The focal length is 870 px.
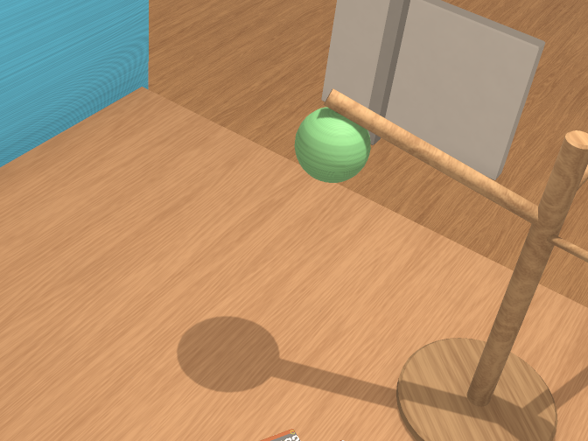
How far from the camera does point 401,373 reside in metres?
0.785

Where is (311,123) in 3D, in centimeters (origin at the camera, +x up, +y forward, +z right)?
(7.0, 62.7, 1.2)

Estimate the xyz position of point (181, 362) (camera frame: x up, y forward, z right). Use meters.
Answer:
(-0.127, 0.782, -0.101)

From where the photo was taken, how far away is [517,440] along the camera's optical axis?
73.9cm

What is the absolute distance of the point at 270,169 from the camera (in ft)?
3.325

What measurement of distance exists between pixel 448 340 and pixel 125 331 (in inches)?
11.86

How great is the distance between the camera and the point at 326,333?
32.58 inches

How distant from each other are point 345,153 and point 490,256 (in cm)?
149.6

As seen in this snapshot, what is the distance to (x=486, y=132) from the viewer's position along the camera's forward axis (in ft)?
7.278

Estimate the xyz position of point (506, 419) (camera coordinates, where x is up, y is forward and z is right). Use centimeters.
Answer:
(-17.5, 75.5, 18.6)

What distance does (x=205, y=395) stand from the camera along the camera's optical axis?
758 mm

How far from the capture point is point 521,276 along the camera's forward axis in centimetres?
66.3

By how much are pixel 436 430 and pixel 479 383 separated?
0.056 metres

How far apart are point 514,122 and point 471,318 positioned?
54.82 inches

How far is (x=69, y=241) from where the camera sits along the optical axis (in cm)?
88.4

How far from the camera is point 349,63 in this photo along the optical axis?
7.729 ft
